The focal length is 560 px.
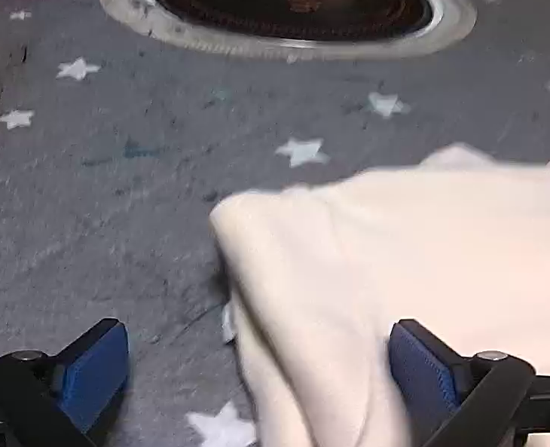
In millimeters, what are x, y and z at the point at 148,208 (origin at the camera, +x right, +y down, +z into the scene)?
(-52, -6, 229)

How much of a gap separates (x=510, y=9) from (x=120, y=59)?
13.78 inches

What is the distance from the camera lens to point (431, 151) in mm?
276

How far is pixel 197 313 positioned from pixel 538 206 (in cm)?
13.5

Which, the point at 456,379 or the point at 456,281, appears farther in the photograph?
the point at 456,281

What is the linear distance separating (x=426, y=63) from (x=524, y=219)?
0.187 metres

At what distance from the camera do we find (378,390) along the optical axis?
14.7cm

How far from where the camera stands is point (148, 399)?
166mm

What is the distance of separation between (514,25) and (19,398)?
0.463m

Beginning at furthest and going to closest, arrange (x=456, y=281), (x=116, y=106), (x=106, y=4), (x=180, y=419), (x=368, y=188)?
1. (x=106, y=4)
2. (x=116, y=106)
3. (x=368, y=188)
4. (x=456, y=281)
5. (x=180, y=419)

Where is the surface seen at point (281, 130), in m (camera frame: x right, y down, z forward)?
(0.003, -0.047, 0.278)

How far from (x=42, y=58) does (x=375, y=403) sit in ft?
0.968

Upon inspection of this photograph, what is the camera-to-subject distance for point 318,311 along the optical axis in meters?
0.162

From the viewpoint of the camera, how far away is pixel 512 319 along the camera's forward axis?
176mm

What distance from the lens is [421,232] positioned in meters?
0.195

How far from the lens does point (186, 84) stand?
0.306 m

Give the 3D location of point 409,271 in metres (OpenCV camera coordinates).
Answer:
(0.046, 0.017, 0.186)

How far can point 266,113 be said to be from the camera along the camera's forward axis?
28.8 centimetres

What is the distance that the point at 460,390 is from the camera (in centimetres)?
10.9

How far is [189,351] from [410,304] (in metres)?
0.074

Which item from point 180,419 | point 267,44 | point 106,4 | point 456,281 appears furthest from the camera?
point 106,4

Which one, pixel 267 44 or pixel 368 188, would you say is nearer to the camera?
pixel 368 188
